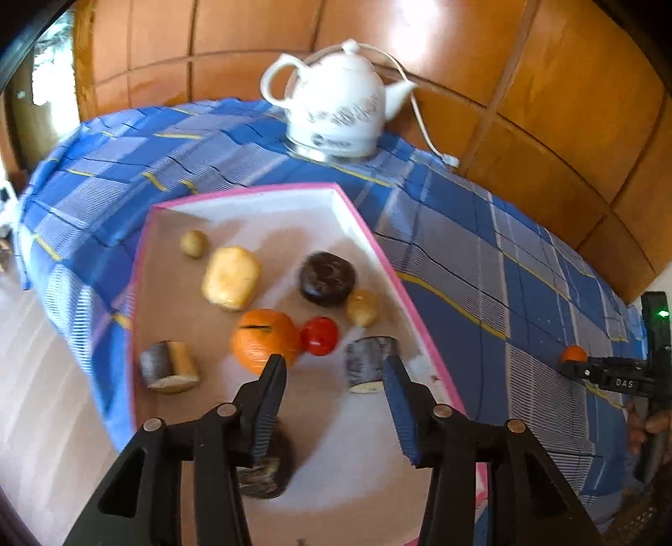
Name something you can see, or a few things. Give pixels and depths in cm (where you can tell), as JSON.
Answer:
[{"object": "red fruit", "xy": [320, 335], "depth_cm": 15.6}, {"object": "white kettle", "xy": [336, 105], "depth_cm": 28.0}, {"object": "pink-rimmed tray", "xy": [370, 227]}]

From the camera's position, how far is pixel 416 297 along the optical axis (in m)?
0.213

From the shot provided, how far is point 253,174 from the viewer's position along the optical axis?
11.57 inches

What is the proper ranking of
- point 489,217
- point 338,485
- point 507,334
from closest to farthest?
point 338,485 → point 507,334 → point 489,217

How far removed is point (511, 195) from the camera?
44.2 cm

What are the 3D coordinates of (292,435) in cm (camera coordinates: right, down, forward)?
(-2.5, 8.5, 13.6)

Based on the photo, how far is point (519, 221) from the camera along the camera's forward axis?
0.395 meters

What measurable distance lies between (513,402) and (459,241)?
0.657ft

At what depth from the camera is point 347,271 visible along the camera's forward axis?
190 mm

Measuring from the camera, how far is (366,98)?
0.911ft

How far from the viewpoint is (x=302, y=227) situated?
9.51 inches

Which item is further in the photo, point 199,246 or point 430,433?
point 199,246

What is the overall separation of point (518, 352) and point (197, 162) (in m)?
0.454

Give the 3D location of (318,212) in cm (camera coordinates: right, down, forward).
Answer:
(-1.7, -8.3, 25.6)

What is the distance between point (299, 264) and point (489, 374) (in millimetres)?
190

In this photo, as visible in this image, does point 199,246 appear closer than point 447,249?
Yes

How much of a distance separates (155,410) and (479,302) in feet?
0.961

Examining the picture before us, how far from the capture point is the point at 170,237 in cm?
20.2
